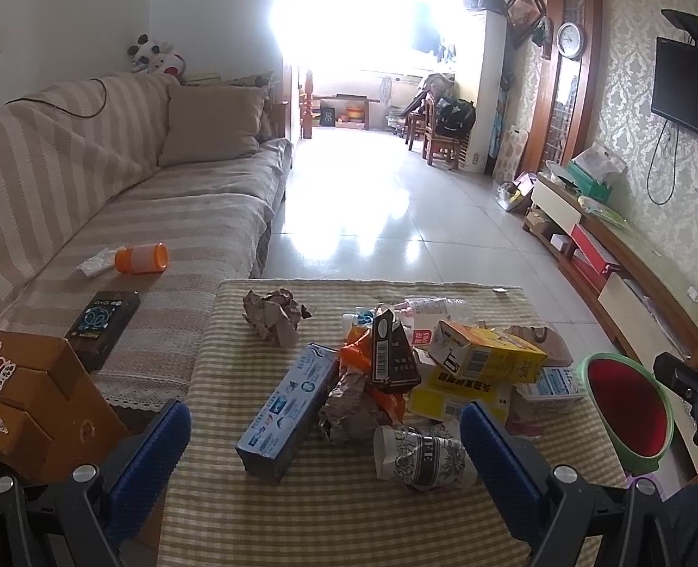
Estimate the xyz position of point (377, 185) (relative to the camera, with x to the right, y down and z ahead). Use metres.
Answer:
(0.209, -0.701, 2.321)

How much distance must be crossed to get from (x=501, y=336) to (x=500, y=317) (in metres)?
0.196

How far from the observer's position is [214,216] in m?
0.845

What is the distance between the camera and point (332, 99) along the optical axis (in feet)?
13.557

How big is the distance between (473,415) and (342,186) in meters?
2.266

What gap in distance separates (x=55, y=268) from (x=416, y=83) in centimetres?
469.8

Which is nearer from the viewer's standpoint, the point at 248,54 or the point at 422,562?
the point at 422,562

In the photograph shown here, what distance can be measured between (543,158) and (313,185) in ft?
5.815

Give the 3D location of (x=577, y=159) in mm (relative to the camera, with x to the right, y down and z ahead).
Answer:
(1458, -820, 1662)

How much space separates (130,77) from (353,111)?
146.31 inches

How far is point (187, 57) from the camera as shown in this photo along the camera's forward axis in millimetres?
1469

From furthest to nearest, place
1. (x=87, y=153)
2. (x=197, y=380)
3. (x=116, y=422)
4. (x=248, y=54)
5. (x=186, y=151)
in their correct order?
1. (x=248, y=54)
2. (x=186, y=151)
3. (x=87, y=153)
4. (x=197, y=380)
5. (x=116, y=422)

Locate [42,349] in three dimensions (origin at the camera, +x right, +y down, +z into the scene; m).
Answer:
(-0.250, 0.048, 0.183)

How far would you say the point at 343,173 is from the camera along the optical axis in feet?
8.145

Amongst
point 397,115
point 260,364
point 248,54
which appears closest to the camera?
point 260,364

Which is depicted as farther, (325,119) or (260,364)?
(325,119)

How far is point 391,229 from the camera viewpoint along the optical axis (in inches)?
69.16

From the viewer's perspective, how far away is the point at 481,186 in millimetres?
2674

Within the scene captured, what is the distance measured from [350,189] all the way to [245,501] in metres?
2.122

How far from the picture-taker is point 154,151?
47.08 inches

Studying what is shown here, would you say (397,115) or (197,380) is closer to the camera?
(197,380)

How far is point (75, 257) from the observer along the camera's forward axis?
658 mm

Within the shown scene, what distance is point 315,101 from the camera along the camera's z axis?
4.096 metres
